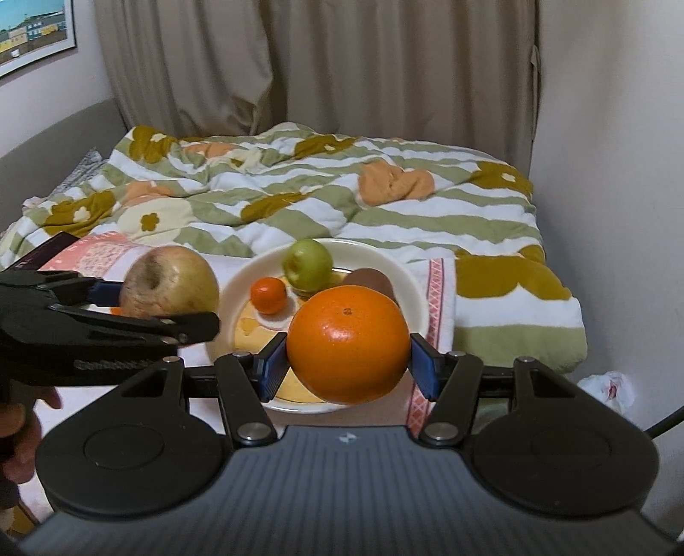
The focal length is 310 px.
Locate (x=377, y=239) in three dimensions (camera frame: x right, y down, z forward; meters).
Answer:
(0.072, -0.054, 0.725)

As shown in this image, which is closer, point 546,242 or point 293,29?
point 546,242

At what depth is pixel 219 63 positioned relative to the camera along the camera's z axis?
3.717ft

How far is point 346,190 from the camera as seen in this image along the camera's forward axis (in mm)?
806

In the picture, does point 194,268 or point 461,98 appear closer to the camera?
point 194,268

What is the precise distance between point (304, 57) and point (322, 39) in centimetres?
11.5

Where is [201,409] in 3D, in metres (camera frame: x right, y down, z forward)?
(-0.114, 0.116, 0.216)

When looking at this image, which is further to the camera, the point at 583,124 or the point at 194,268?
the point at 583,124

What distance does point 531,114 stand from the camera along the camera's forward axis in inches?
38.79

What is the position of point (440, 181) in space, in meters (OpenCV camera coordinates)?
(0.272, -0.236, 0.870)

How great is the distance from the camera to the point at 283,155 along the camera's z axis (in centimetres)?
111.1

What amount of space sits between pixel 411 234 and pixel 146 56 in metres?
1.622

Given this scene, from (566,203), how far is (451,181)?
0.376 m

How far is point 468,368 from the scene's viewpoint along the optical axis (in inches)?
3.37

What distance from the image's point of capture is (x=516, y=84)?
1011 mm

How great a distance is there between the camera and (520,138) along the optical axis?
1079 millimetres

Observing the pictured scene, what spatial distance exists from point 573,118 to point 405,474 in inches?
40.59

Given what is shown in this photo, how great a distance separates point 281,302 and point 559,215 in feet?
3.048

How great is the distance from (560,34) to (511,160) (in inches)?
24.61

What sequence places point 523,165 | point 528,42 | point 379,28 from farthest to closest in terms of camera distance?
point 523,165
point 379,28
point 528,42

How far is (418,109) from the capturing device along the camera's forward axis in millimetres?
1231

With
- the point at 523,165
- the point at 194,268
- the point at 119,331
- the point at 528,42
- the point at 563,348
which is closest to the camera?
the point at 119,331

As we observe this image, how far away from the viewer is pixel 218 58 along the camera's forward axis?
1.114 meters
